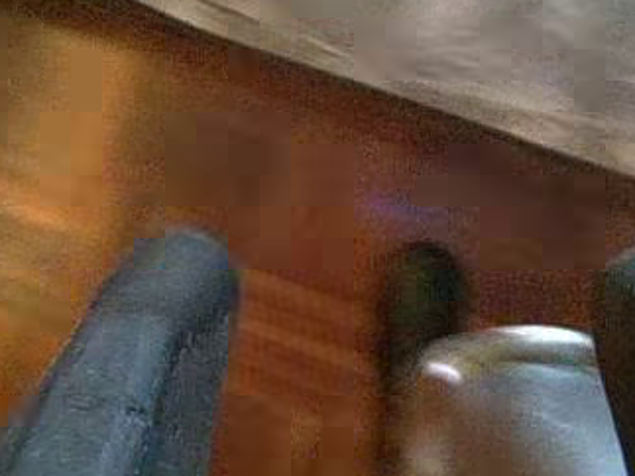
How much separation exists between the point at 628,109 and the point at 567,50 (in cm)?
6.2

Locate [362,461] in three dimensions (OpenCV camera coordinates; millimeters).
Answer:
(37, 184, 657)

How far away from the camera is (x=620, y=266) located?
9.8 centimetres

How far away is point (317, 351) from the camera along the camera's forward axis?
64.9cm

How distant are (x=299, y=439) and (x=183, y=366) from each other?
0.603 metres

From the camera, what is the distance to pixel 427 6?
0.320 meters

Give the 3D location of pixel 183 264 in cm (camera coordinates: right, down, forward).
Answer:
(-1.5, 0.3, 9.1)

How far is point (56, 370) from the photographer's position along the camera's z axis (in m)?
0.069

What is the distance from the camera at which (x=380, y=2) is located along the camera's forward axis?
0.328 m

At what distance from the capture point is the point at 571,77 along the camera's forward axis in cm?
34.4

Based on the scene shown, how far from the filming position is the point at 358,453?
0.657m

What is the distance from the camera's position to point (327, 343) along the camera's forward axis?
25.53 inches

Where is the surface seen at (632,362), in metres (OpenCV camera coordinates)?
(0.037, 0.015, 0.092)

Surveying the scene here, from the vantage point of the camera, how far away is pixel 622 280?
0.317 ft
